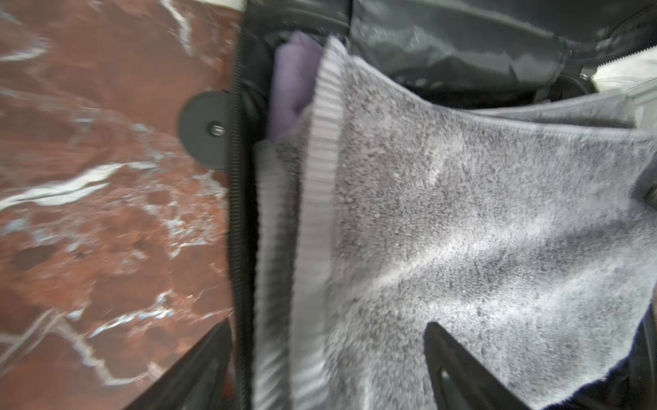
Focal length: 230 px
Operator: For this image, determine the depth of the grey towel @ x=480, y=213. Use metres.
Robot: About 0.160 metres
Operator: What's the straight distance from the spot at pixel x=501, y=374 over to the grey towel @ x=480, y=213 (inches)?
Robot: About 3.8 inches
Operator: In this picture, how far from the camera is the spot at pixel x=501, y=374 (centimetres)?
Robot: About 14.8 centimetres
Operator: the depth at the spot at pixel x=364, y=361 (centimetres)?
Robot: About 12.5 centimetres
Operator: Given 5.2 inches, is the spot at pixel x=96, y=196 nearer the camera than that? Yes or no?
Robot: No
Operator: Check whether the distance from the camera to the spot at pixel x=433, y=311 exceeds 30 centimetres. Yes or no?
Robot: No
